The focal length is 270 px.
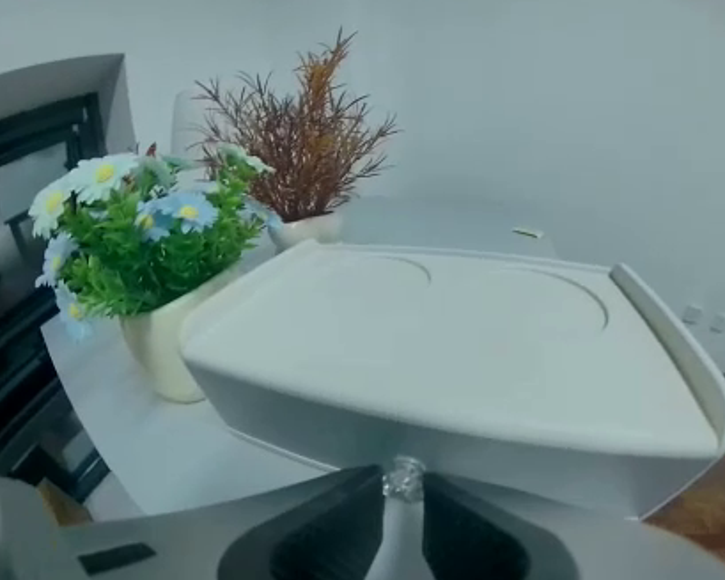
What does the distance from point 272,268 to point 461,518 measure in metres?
0.17

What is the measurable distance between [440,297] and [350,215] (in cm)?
67.9

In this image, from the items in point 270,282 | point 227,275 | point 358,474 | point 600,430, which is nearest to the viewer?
point 600,430

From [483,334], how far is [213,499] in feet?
0.55

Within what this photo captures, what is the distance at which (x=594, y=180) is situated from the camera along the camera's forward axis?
0.77m

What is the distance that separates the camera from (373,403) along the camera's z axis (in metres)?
0.08

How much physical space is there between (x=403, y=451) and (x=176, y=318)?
0.17m

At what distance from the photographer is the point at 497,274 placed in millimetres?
155

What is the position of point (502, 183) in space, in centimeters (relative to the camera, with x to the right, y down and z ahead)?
(54.0, -44.3, 96.6)

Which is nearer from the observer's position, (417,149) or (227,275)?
(227,275)

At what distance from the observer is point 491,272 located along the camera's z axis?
0.520ft

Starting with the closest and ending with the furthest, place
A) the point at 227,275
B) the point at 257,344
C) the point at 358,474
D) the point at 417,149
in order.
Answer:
the point at 358,474, the point at 257,344, the point at 227,275, the point at 417,149

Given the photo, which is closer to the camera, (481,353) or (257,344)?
(481,353)

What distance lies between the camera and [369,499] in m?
0.08

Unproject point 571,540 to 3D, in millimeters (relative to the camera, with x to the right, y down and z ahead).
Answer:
(49, 58, 34)

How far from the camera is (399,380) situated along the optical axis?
90 mm

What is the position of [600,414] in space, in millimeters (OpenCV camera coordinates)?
(77, 38, 60)

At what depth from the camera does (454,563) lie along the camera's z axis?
0.191 feet

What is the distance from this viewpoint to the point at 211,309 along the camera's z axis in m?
0.14

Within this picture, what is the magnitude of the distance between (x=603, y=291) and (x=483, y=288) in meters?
0.08

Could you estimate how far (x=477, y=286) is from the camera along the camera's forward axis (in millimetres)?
144

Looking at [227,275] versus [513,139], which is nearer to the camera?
[227,275]

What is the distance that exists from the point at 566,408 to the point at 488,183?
1.13 metres
